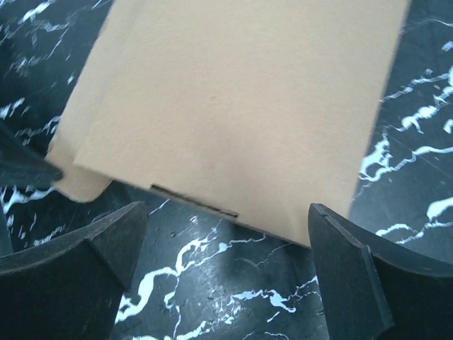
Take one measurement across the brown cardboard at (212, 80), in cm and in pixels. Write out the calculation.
True size: about 17.7 cm
Endpoints: (122, 54), (372, 127)
Apparent size = sqrt((372 - 122)^2 + (127 - 54)^2) = 260 px
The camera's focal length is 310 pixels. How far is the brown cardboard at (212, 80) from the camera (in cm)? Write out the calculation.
Depth = focal length * true size / apparent size = 310 * 17.7 / 260 = 21.1 cm
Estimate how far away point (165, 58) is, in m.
0.213
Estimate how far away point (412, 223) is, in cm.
22.7
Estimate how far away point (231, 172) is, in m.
0.189
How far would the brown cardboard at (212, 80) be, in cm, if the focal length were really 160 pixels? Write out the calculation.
Depth = focal length * true size / apparent size = 160 * 17.7 / 260 = 10.9 cm
